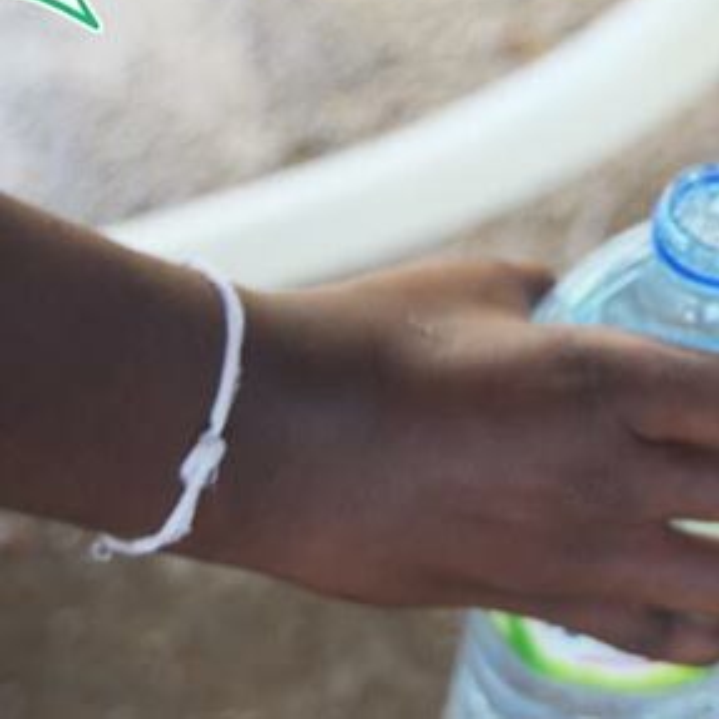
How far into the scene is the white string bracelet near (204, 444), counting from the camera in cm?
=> It's 61.5 centimeters away.
